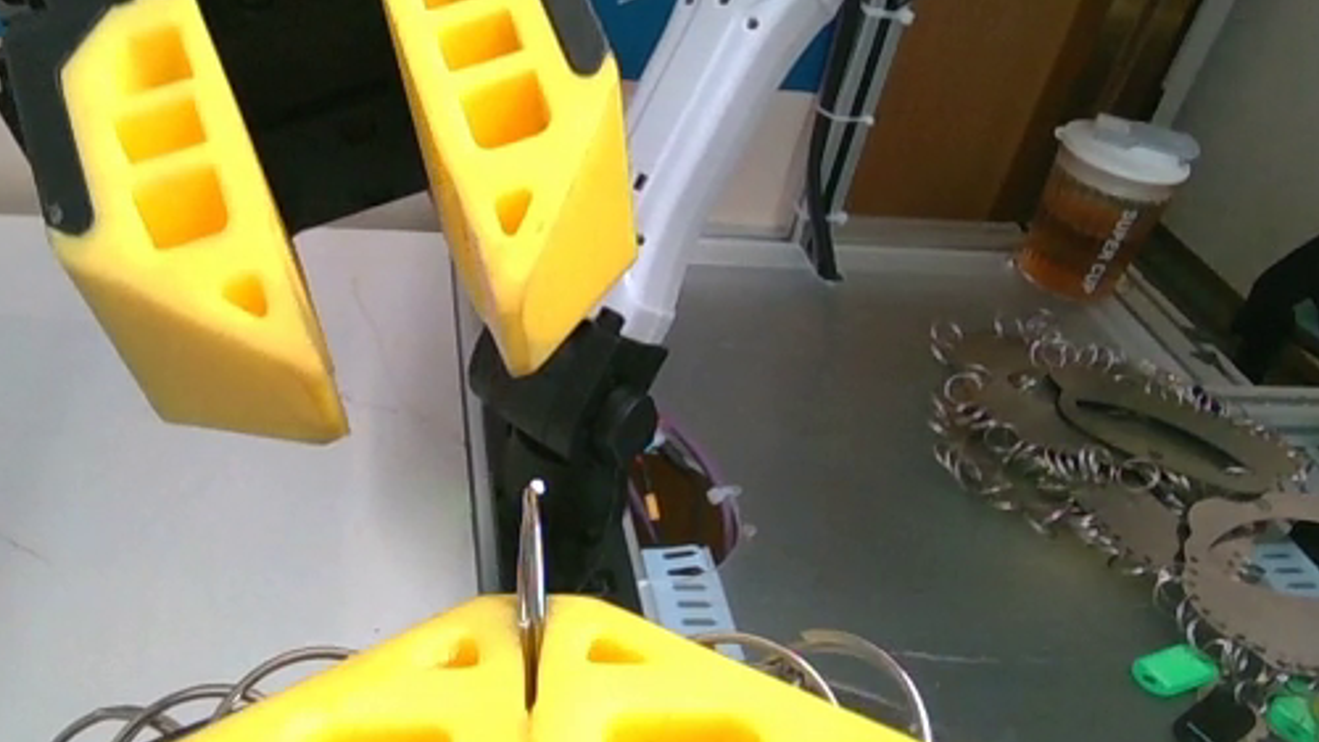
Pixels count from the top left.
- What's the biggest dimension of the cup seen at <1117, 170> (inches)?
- 5.6 inches
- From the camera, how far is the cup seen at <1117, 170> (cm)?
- 76.4 centimetres
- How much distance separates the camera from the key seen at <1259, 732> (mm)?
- 510 millimetres
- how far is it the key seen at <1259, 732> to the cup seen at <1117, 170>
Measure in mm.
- 403 millimetres
